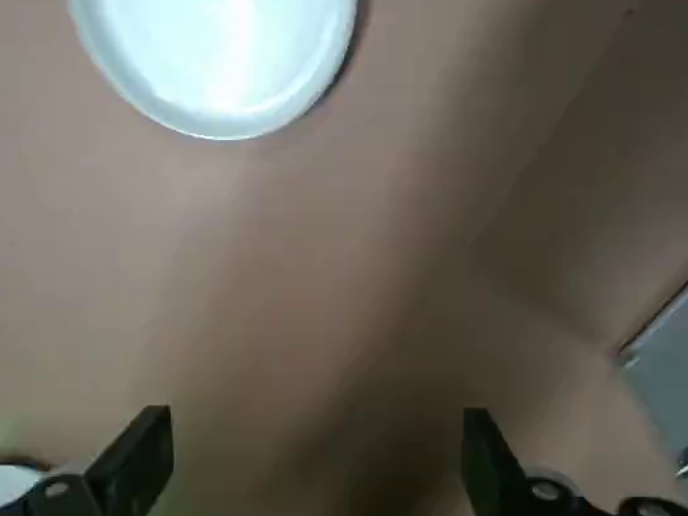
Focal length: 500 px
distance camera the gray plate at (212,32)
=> about 32.6 cm
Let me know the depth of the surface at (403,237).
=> about 37.7 cm
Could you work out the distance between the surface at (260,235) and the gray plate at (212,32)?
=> about 14.9 cm
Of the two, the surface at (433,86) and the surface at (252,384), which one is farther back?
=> the surface at (252,384)
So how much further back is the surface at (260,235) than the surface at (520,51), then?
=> about 8.1 cm
